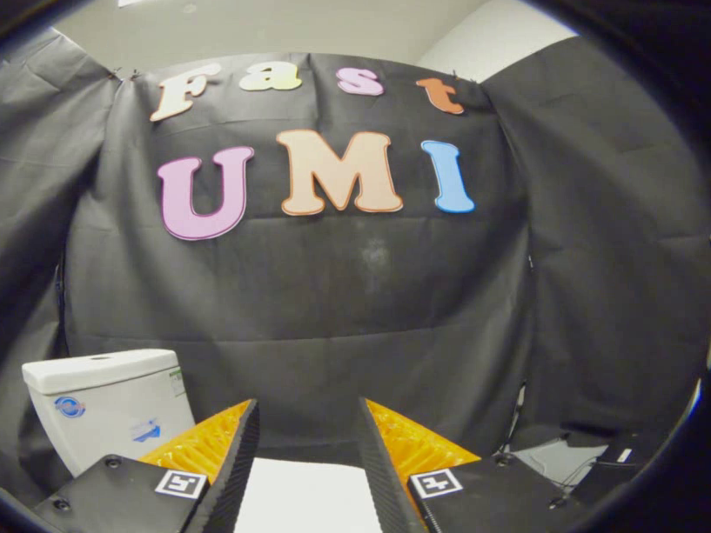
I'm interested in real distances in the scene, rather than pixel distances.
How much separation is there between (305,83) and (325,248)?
692 millimetres

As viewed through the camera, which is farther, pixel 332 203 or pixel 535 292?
pixel 535 292

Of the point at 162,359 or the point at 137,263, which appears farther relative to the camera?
the point at 137,263

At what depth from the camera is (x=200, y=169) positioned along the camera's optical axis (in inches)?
27.89

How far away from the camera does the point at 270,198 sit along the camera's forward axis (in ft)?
2.387

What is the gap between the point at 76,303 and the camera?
531 millimetres

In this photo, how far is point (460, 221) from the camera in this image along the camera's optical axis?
85.4cm

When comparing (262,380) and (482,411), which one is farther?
(482,411)

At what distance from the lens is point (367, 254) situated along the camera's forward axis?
2.525 feet

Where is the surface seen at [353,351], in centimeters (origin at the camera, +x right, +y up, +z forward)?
(-0.1, -26.4, 74.3)

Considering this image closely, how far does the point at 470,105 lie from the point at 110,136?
4.754 feet

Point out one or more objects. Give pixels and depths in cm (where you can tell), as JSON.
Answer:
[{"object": "white glossy toilet lid", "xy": [300, 513]}, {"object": "white ceramic cistern", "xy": [109, 401], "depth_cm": 27.8}]

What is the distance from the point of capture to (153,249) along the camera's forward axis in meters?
0.658

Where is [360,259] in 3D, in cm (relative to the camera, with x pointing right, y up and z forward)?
(1.5, 2.2, 76.5)

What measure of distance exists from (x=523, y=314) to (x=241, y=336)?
93.1cm

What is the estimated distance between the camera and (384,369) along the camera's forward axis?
751mm

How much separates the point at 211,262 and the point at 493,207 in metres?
0.920

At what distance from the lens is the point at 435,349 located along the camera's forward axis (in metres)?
0.796
